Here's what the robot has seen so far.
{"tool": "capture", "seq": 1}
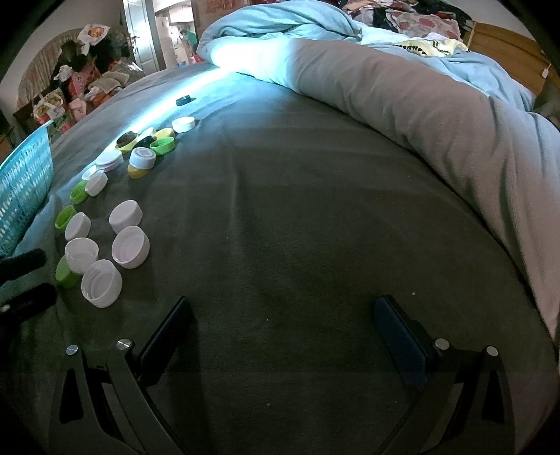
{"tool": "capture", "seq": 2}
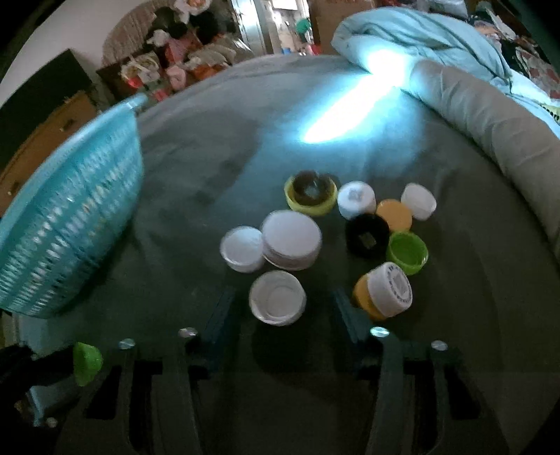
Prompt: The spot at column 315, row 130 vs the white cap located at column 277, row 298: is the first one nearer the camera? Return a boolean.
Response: False

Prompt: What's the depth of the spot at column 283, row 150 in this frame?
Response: 225 millimeters

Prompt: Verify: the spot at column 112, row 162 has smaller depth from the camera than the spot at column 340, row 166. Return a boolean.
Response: True

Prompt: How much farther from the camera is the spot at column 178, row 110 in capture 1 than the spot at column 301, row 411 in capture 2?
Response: 216 millimeters

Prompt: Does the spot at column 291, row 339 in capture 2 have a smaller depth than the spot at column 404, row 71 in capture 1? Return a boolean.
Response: True

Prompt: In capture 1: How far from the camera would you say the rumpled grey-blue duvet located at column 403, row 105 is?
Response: 165 millimeters

